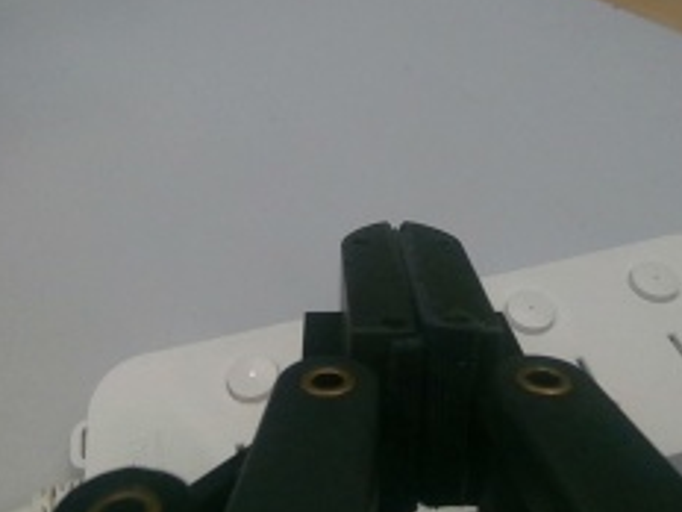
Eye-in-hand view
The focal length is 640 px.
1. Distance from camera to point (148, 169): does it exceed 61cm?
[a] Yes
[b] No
[b]
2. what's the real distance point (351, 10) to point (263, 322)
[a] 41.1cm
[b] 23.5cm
[b]
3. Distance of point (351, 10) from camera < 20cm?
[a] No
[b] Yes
[a]
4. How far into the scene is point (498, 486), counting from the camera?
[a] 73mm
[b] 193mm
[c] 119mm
[a]
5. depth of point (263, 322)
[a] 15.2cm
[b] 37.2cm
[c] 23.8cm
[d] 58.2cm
[c]
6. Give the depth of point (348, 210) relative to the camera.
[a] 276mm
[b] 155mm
[a]
